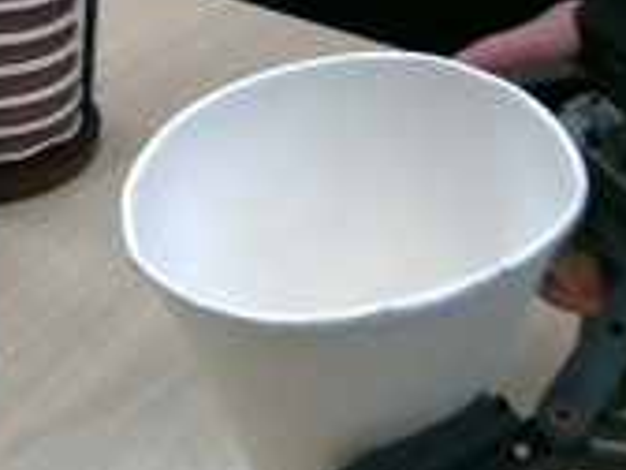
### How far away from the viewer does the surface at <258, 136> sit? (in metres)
0.178

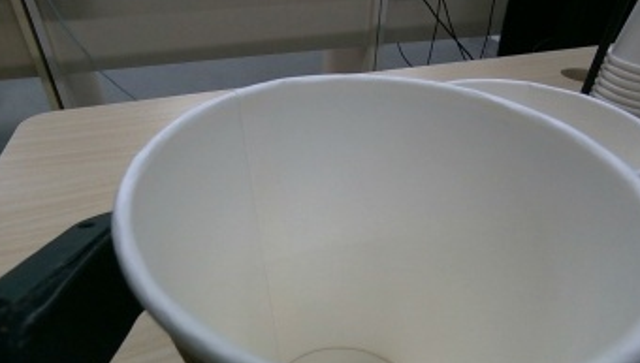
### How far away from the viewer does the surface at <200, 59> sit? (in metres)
1.454

